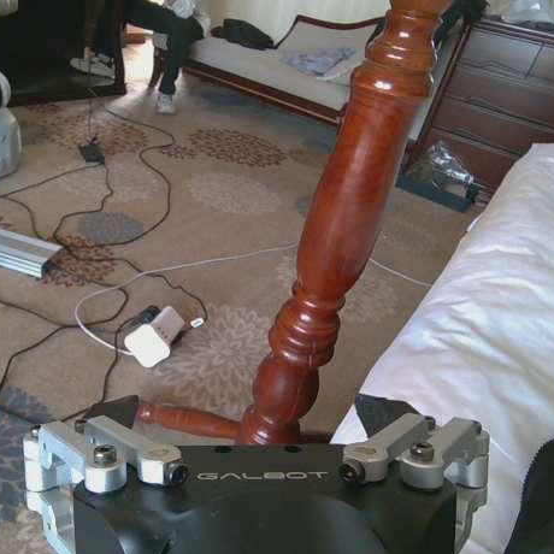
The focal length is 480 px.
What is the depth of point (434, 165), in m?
2.78
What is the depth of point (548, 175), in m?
1.11
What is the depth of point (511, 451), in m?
0.38
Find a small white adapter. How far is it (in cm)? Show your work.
Position in the image: (149, 342)
Opposite edges: (147, 324), (170, 354)
Span in the image = sqrt((170 - 147)**2 + (354 - 324)**2) = 38 px
True span ~ 9.6 cm
Depth = focal length * true span / span in the image = 480 * 9.6 / 38 = 121.3 cm
